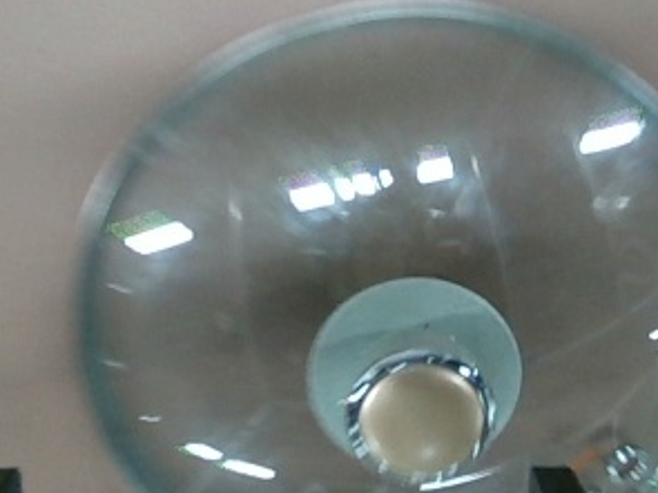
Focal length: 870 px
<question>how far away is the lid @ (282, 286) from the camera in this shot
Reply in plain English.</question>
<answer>I'd estimate 31.5 centimetres.</answer>
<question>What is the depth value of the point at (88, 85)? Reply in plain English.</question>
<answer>Somewhere near 29.3 centimetres.</answer>
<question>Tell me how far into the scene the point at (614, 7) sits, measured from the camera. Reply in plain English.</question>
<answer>I'd estimate 28.1 centimetres.</answer>
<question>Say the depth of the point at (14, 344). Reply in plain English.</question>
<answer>Somewhere near 32.5 centimetres.</answer>
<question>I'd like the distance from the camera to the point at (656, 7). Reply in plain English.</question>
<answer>28.1 centimetres.</answer>
